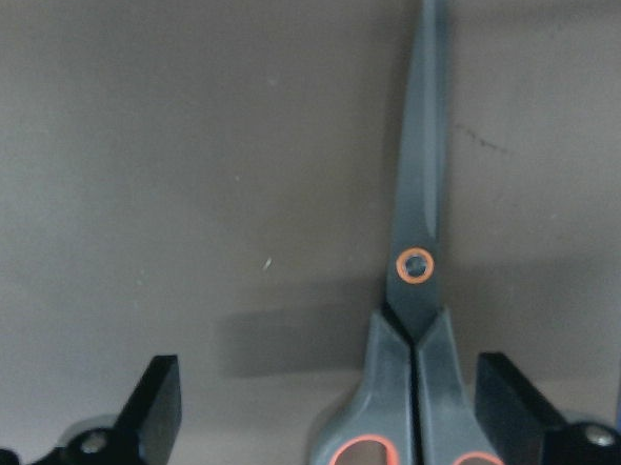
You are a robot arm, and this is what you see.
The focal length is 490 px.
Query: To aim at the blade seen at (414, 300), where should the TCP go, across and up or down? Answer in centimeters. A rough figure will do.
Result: 3 to the right, 4 up
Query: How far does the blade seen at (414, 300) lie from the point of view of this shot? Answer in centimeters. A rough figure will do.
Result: 15
